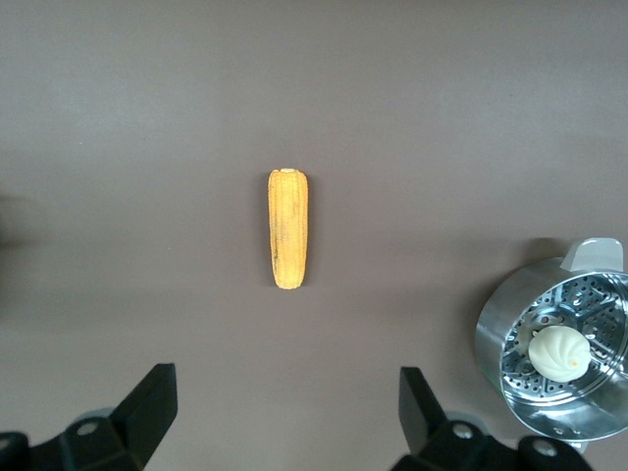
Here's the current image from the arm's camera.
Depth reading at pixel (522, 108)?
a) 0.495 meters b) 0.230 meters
a
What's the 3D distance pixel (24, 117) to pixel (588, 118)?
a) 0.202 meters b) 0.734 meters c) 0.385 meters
b
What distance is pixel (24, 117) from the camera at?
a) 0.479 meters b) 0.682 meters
a
